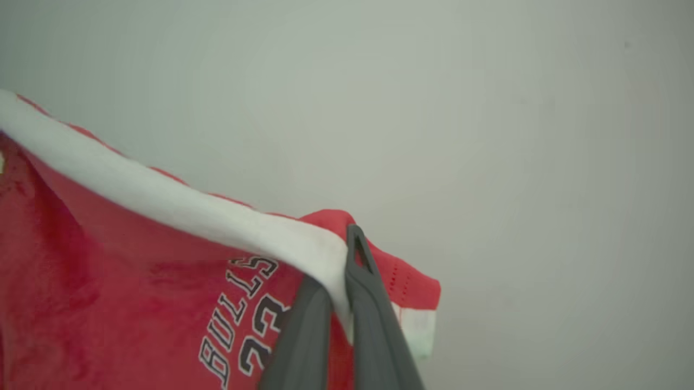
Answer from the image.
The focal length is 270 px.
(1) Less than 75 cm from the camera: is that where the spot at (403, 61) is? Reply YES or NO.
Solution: YES
